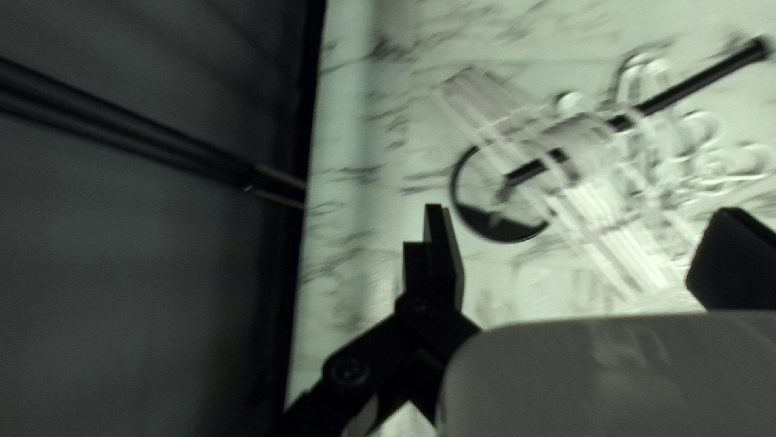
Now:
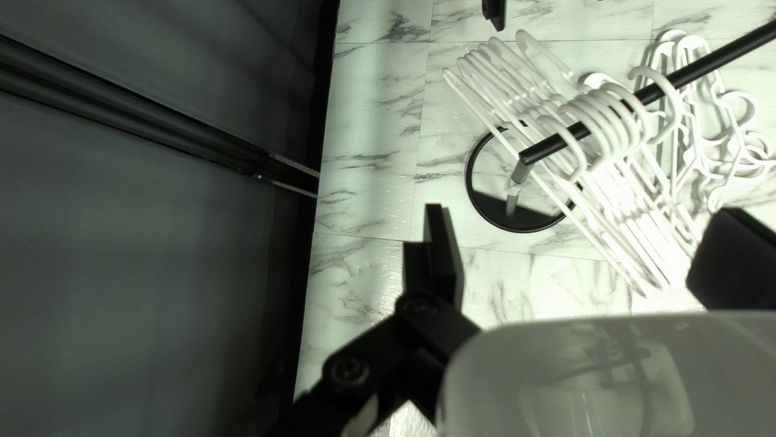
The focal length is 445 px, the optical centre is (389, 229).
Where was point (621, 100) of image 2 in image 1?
[597, 127]
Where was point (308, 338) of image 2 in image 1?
[298, 346]
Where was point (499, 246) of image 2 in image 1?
[484, 256]
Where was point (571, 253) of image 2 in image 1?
[552, 263]
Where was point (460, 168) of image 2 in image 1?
[445, 182]
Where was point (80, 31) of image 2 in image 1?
[75, 50]
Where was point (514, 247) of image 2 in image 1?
[498, 257]
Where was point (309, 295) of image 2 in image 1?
[298, 307]
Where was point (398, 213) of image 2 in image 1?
[385, 225]
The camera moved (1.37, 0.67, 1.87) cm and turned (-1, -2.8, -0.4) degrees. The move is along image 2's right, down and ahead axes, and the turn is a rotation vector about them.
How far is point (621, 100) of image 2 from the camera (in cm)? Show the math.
Match in image 1: (597, 127)
Lens distortion: small
With the camera's turn undone = (597, 127) rotated by (1, 2.8, 0.4) degrees = (626, 118)
Disparity in y = 118 − 100 = 18 px
Pixels from centre = 118 − 229 = -111 px
Depth = (focal length × move down − pixels from centre × move ahead) ÷ disparity = (445 × 0.67 − (-111) × 1.87) ÷ 18 = (298.15 − (-207.57)) ÷ 18 = 505.72 ÷ 18 = 28.1 cm
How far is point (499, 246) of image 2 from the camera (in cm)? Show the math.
Match in image 1: (484, 256)
Lens distortion: small
With the camera's turn undone = (484, 256) rotated by (1, 2.8, 0.4) degrees = (507, 249)
Disparity in x = 507 − 499 = 8 px, too small to triangulate
Depth by eye ≈ 63.2 cm
